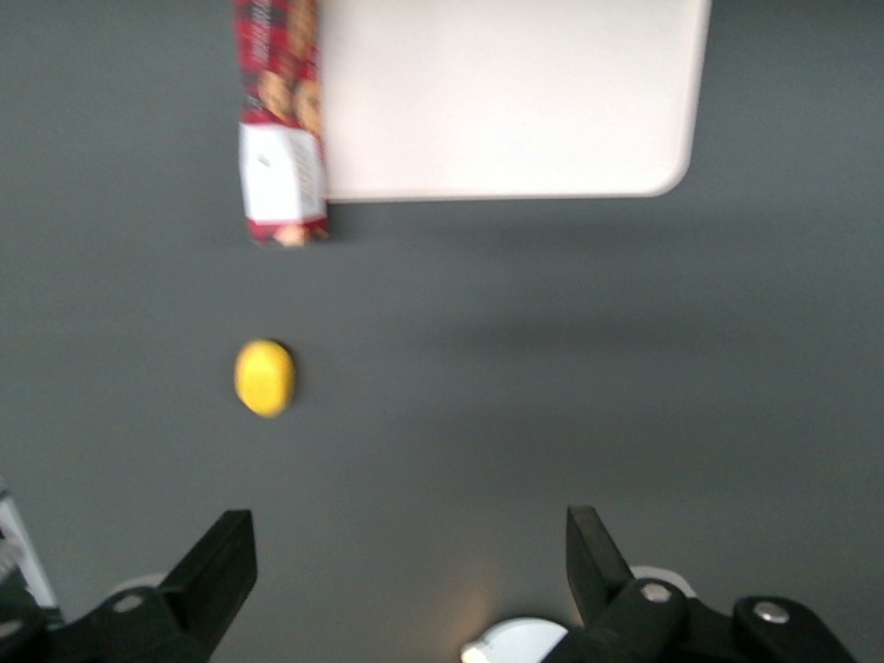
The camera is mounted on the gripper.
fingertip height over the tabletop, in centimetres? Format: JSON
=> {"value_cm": 40}
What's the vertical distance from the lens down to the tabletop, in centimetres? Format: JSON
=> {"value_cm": 53}
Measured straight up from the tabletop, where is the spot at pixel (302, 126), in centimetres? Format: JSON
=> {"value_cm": 3}
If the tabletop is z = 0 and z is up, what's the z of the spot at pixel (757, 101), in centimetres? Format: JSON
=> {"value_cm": 0}
